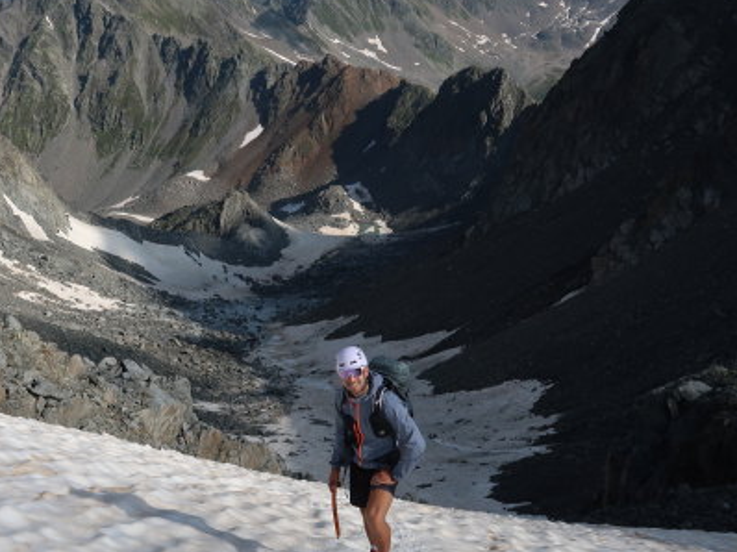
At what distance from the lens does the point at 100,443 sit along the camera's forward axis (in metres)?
15.2

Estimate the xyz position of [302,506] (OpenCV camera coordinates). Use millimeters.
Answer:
(-954, 3310, 12876)

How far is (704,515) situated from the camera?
1657 cm

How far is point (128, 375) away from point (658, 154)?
45880 millimetres

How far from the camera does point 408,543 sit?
11.2m

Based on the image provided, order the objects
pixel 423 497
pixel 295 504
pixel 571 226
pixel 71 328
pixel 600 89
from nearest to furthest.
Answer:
pixel 295 504, pixel 423 497, pixel 71 328, pixel 571 226, pixel 600 89

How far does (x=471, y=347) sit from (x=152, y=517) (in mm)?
44258

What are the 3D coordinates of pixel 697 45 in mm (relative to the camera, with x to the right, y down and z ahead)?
(25529, -18053, 72329)

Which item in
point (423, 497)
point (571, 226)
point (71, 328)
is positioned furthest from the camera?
point (571, 226)

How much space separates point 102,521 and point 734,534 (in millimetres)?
10455

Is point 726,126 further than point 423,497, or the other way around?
point 726,126

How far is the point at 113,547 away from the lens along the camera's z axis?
847 centimetres

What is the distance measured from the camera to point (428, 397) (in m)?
47.5

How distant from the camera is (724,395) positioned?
2052cm

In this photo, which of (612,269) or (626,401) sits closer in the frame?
(626,401)

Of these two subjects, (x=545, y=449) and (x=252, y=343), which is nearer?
(x=545, y=449)

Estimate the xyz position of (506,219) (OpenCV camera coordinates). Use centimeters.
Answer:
(1161, -482, 7733)

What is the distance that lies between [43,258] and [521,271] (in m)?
37.2

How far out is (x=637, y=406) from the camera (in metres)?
32.1

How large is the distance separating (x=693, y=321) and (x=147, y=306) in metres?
46.5

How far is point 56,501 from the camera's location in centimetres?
962

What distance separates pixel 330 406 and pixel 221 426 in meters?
7.78

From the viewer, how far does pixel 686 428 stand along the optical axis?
20533mm
